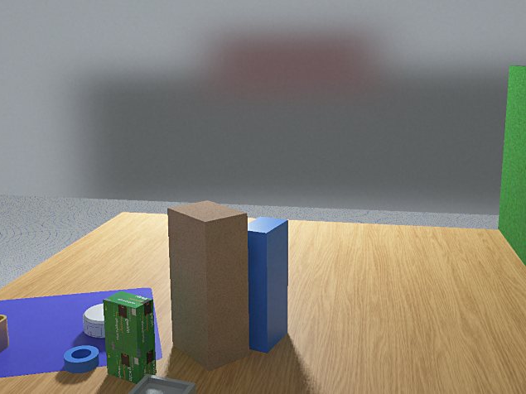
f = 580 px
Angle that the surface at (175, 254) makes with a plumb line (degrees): 0
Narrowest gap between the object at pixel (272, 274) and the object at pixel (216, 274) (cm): 0.5
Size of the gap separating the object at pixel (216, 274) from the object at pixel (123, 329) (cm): 6.9
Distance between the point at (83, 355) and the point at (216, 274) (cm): 27.3
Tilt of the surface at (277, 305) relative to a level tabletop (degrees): 90
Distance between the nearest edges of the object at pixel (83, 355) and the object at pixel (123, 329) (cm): 2.9
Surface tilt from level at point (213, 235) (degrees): 90
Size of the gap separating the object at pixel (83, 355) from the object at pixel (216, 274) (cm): 12.7
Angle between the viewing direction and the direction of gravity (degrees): 76
